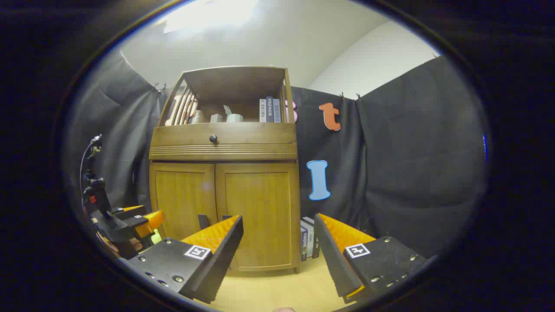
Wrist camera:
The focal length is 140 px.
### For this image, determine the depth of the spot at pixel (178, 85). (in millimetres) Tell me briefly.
The spot at pixel (178, 85) lies at roughly 487mm from the camera.

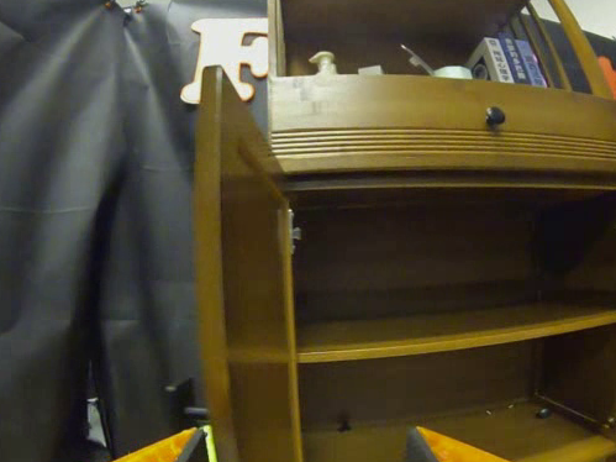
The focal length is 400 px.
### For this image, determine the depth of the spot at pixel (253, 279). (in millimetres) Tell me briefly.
The spot at pixel (253, 279) lies at roughly 222mm from the camera.

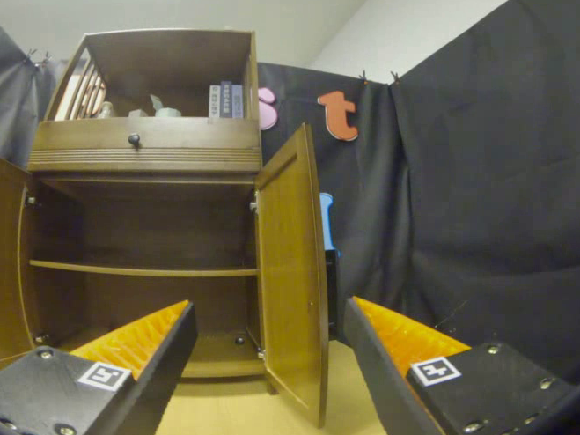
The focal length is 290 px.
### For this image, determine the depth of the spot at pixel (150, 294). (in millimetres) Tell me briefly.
The spot at pixel (150, 294) lies at roughly 815mm from the camera.

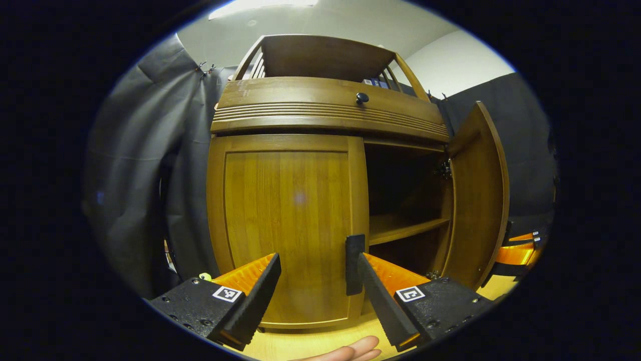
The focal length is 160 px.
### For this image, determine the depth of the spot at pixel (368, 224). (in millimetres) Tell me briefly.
The spot at pixel (368, 224) lies at roughly 246mm from the camera.

